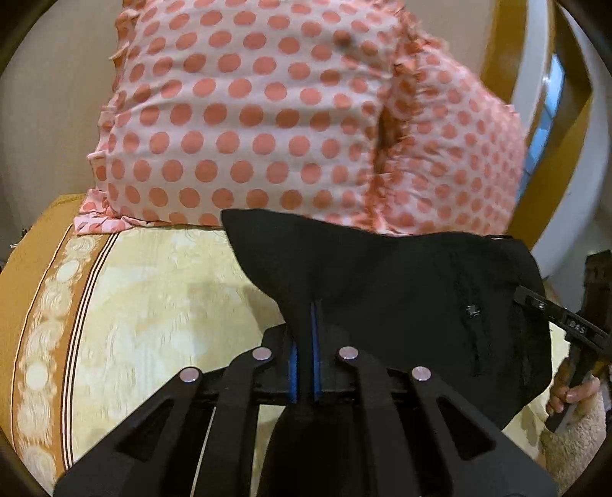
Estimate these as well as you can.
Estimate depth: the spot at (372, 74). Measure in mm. 267
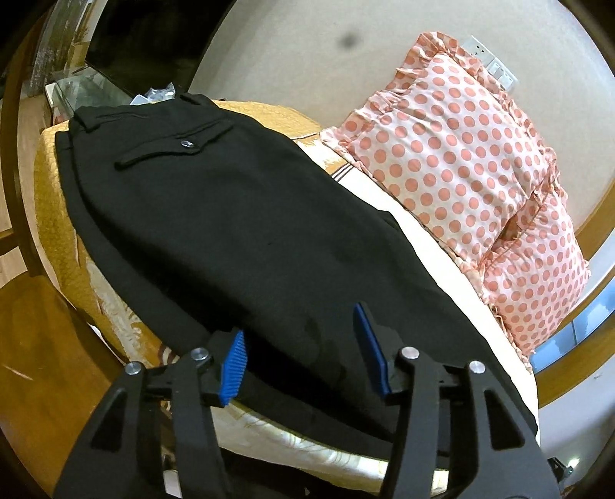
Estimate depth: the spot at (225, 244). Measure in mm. 125
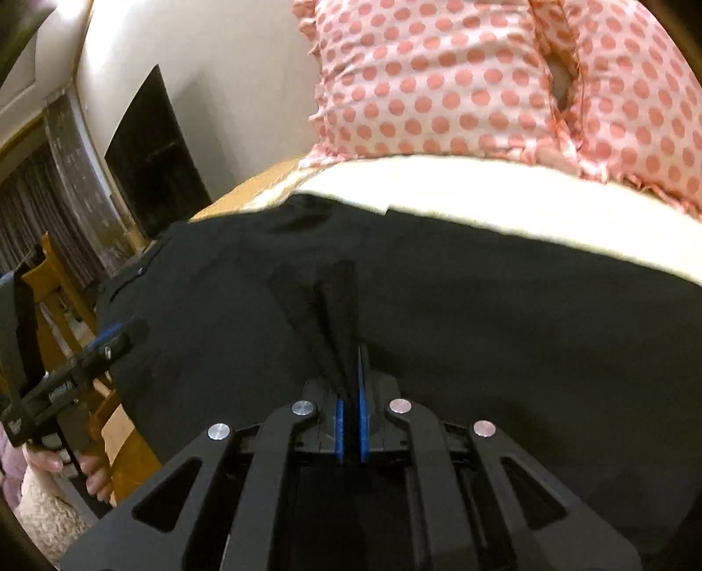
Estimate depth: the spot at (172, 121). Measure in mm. 582
